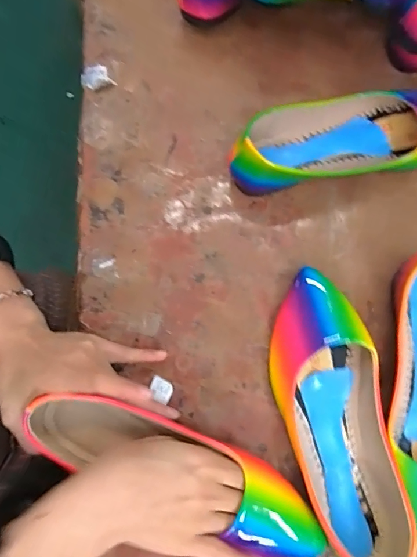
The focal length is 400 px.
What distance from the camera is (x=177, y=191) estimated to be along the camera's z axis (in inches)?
16.48

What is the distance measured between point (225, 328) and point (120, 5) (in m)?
0.40

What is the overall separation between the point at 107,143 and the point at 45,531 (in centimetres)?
35.8

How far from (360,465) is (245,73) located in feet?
1.36

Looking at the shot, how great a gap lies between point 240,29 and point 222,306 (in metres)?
0.31

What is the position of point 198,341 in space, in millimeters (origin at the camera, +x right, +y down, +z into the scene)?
(-9, 60, 369)

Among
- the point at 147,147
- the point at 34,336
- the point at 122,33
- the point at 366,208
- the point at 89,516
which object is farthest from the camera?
the point at 122,33

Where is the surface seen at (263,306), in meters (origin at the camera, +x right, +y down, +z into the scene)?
(0.053, 0.028, 0.377)

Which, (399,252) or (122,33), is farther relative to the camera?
(122,33)

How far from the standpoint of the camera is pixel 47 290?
48.1 centimetres

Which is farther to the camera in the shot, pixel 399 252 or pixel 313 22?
pixel 313 22

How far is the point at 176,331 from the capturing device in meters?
0.37

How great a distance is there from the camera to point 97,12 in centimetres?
49.3

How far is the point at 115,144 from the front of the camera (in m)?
0.44

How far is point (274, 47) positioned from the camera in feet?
1.48

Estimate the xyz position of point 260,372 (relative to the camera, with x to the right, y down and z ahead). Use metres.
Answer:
(0.049, 0.088, 0.356)

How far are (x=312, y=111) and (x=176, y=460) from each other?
33.9 cm

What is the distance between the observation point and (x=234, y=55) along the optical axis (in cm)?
46.2

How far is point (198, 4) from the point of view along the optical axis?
1.461 ft

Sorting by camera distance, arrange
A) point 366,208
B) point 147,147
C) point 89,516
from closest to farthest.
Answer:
point 89,516, point 366,208, point 147,147

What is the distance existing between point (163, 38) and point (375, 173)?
0.920 feet

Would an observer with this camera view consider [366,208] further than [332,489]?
Yes

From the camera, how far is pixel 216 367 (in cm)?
35.9
